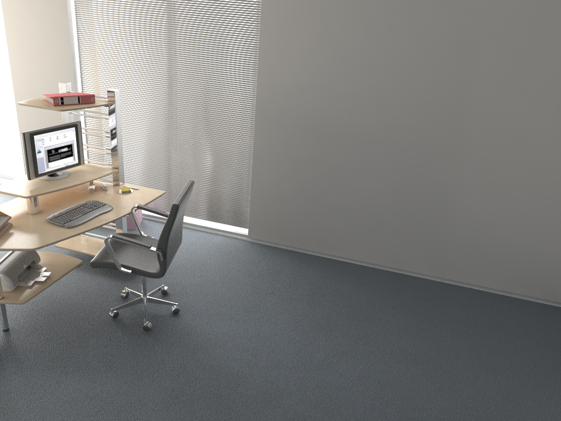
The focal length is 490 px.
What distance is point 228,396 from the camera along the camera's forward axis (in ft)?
10.2

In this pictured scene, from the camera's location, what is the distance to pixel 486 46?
385 cm

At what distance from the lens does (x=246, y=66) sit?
4.54 metres

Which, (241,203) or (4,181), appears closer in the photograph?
(241,203)

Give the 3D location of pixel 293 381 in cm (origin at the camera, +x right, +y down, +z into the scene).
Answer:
(9, 116, 329)

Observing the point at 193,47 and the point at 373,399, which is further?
the point at 193,47

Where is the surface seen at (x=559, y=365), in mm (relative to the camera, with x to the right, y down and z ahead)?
(2098, 1165, 3658)

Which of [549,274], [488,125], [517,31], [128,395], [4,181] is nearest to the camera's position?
[128,395]

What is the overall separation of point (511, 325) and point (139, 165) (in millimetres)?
3959

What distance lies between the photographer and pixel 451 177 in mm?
4299

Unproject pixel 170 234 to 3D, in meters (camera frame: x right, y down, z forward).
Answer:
(-0.76, 0.16, 3.35)

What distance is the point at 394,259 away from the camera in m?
4.74

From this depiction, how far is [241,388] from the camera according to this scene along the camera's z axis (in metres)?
3.19

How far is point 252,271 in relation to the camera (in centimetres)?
457

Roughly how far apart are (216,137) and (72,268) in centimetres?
188

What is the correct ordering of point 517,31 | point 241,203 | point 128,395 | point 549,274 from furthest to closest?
point 241,203, point 549,274, point 517,31, point 128,395

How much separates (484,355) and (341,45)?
2.76m

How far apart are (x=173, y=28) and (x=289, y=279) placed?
8.58ft

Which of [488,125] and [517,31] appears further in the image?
[488,125]

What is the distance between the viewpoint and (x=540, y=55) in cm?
377

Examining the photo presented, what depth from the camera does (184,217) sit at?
17.7 feet

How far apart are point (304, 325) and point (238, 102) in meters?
2.20

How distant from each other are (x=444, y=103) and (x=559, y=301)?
2107mm
